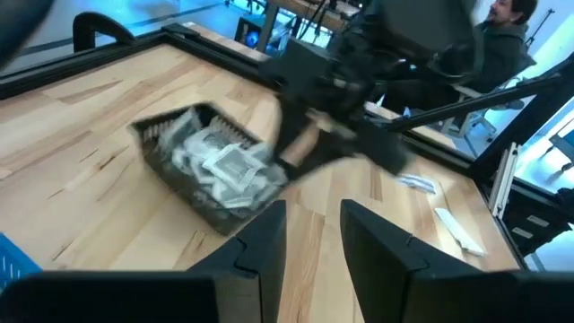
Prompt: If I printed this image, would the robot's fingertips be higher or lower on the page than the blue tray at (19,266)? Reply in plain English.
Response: The robot's fingertips are higher in the image.

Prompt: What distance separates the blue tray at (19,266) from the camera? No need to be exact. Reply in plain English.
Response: About 18 centimetres from the camera.

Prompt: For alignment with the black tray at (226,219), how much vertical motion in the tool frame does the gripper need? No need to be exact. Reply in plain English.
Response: Nudge it 10 centimetres down.

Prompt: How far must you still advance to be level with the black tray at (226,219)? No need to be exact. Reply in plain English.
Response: That'd be 16 centimetres.

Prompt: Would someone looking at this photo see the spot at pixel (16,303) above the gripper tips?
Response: No.

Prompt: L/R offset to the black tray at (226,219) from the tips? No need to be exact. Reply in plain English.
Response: 7 centimetres left, roughly.

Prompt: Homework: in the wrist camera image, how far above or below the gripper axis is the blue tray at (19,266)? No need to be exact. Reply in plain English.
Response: You need 6 centimetres down.

